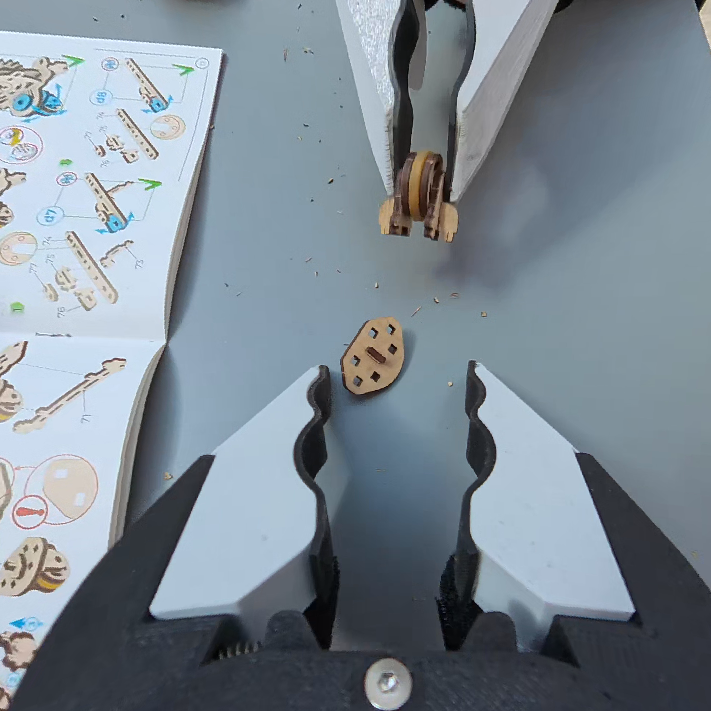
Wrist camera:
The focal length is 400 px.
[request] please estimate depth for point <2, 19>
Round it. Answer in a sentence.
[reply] From the viewpoint of this photo, point <2, 19> is 24cm away.
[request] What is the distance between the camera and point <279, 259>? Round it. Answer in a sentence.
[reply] Point <279, 259> sits 18cm from the camera.
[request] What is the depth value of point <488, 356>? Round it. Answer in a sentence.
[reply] From the viewpoint of this photo, point <488, 356> is 16cm away.
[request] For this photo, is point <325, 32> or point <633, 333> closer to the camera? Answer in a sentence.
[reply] Of point <633, 333> and point <325, 32>, the one nearer the lens is point <633, 333>.
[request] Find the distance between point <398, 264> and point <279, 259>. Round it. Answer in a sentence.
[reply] The actual distance between point <398, 264> and point <279, 259> is close to 5cm.
